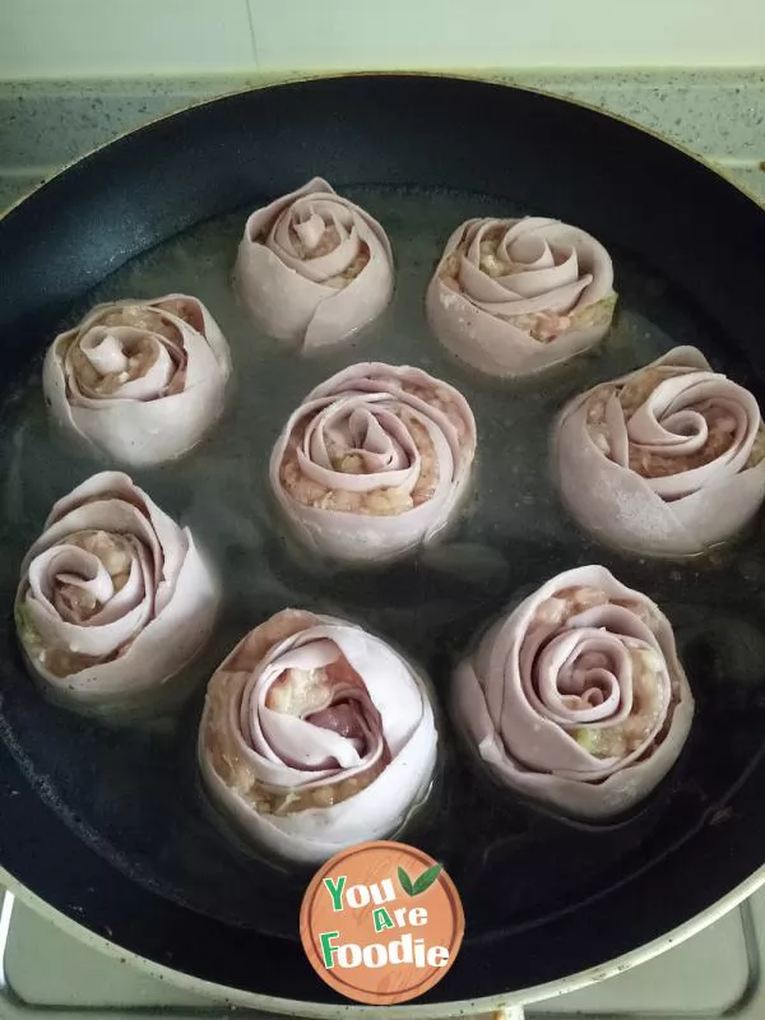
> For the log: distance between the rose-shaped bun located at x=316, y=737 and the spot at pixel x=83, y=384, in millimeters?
approx 148 millimeters
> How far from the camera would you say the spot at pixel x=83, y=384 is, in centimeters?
The depth is 48 centimeters.
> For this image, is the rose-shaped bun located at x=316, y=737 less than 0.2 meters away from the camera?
no
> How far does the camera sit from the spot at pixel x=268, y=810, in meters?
Approximately 0.41 meters.
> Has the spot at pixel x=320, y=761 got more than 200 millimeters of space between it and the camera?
yes
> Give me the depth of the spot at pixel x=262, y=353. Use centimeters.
About 51 centimeters.
